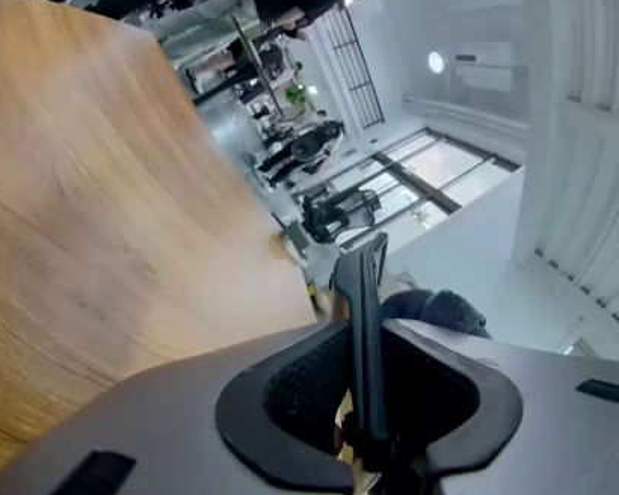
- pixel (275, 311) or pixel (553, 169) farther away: pixel (553, 169)
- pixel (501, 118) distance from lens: 2.93 m
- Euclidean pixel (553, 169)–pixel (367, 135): 5.20 m
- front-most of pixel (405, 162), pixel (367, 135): pixel (405, 162)
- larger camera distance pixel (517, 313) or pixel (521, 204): pixel (517, 313)
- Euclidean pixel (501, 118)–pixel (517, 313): 3.73 m
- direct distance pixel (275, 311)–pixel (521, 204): 2.45 m
